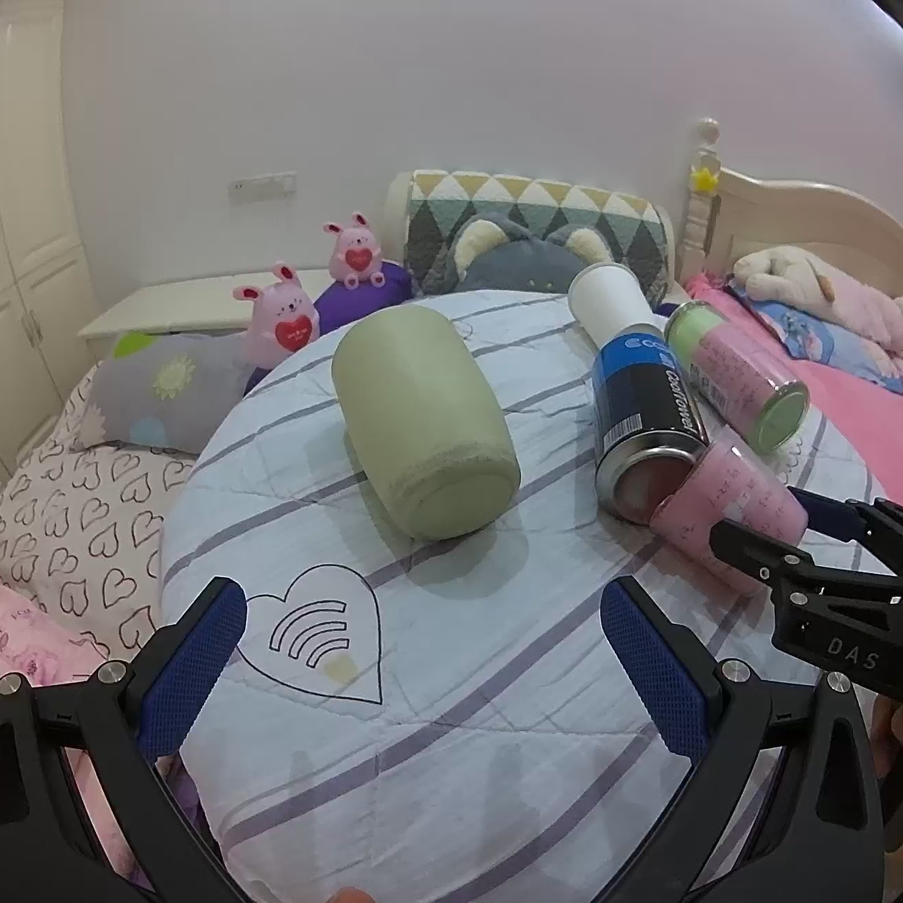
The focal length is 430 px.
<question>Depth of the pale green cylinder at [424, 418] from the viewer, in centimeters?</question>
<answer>17.5 cm</answer>
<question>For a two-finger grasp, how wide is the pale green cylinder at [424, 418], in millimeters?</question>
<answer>70 mm</answer>
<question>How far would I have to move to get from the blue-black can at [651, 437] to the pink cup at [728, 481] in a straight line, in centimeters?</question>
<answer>4.3 cm</answer>
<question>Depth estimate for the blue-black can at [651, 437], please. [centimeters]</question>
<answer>17.4 cm</answer>
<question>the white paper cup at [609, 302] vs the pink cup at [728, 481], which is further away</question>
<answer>the white paper cup</answer>
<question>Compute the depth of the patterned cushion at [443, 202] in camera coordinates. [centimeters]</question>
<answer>90.1 cm</answer>
